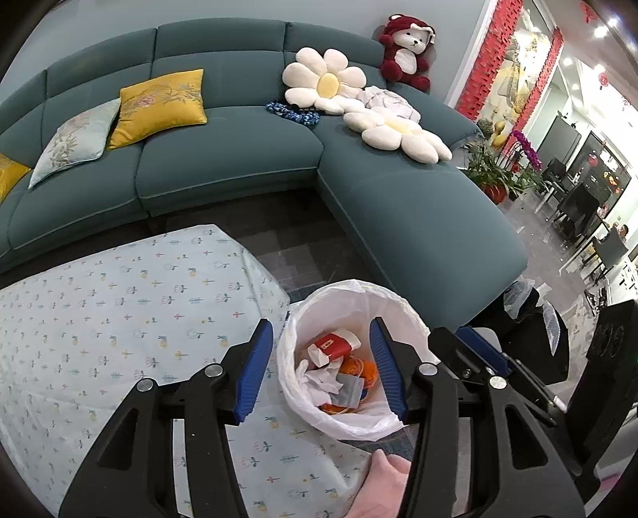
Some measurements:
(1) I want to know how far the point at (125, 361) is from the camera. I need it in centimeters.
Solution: 26.1
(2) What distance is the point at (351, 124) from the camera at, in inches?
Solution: 36.1
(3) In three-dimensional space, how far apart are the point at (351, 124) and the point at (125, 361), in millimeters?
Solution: 1065
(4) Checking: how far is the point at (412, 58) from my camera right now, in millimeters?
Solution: 1206
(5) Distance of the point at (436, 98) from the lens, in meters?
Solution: 1.312
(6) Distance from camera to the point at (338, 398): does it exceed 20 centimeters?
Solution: Yes
